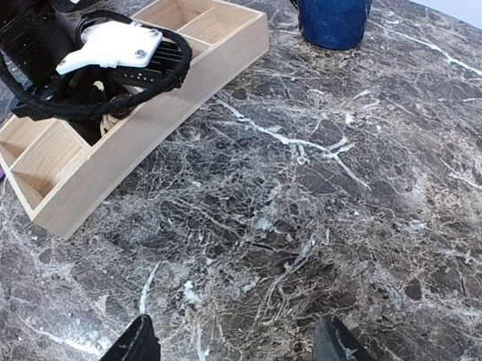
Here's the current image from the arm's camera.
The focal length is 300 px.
- If the goal is to move the gripper toward the wooden box at pixel x=53, y=153, is the correct sideways direction left or right?
= left
- relative to the wooden box at pixel x=53, y=153, is the dark blue mug left or right in the picture?
= right
- relative to the dark blue mug, is the wooden box at pixel x=53, y=153 down or up in the photo
= down
